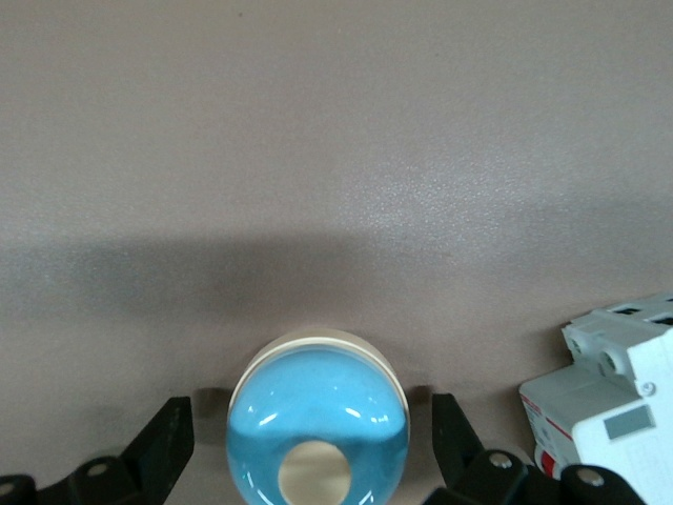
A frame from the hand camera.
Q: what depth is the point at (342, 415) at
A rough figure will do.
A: 11 centimetres
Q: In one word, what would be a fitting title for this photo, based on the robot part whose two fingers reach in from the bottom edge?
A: Gripper
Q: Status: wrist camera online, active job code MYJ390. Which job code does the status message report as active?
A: The active job code is MYJ390.
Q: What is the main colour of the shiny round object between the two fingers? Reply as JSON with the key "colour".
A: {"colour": "blue"}
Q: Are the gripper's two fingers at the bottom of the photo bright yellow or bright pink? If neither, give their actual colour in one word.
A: Black
